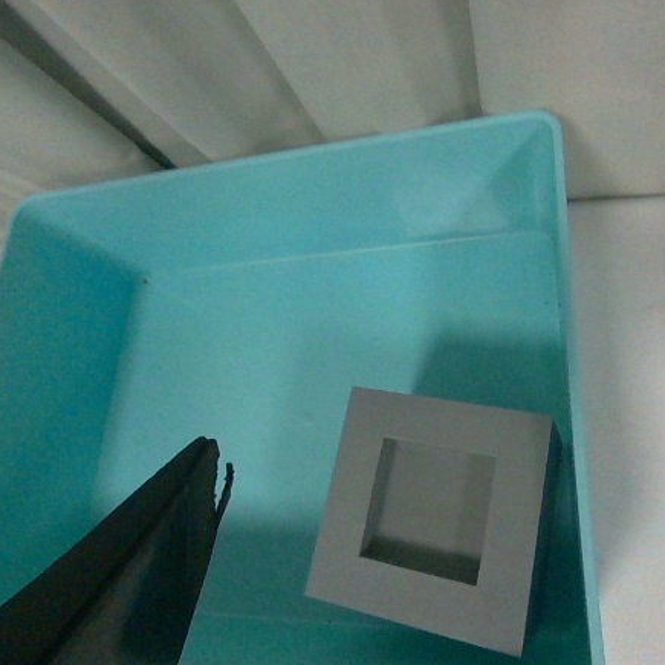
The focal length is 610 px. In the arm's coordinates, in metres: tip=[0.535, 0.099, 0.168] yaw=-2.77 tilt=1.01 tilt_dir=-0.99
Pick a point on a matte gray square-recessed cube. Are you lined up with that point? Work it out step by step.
Matte gray square-recessed cube: at (428, 534)
Spot straight below the gripper: (533, 534)
Gap right in the image ≈ -0.044 m
Gap up in the image ≈ 0.002 m
Image right, in the arm's axes = (cos(yaw), sin(yaw)) = (cos(-2.77), sin(-2.77)) = (-0.932, -0.363)
Image up, in the arm's axes = (-sin(yaw), cos(yaw)) = (0.363, -0.932)
Move = gap right * image right + gap up * image up = -0.044 * (-0.932, -0.363) + 0.002 * (0.363, -0.932) = (0.042, 0.014) m
New position = tip + move = (0.535, 0.099) + (0.042, 0.014) = (0.577, 0.113) m
Length of the move = sqrt(0.042^2 + 0.014^2) = 0.044 m
Lined up (within 0.02 m)? 0.044 >= 0.02, so no
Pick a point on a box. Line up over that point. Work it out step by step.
Box: at (217, 301)
Spot straight below the gripper: (533, 534)
Gap right in the image ≈ -0.206 m
Gap up in the image ≈ 0.162 m
Image right, in the arm's axes = (cos(yaw), sin(yaw)) = (cos(-2.77), sin(-2.77)) = (-0.932, -0.363)
Image up, in the arm's axes = (-sin(yaw), cos(yaw)) = (0.363, -0.932)
Move = gap right * image right + gap up * image up = -0.206 * (-0.932, -0.363) + 0.162 * (0.363, -0.932) = (0.251, -0.076) m
New position = tip + move = (0.535, 0.099) + (0.251, -0.076) = (0.786, 0.023) m
Length of the move = sqrt(0.251^2 + (-0.076)^2) = 0.262 m
Lined up before moving (within 0.02 m)? 0.262 >= 0.02, so no
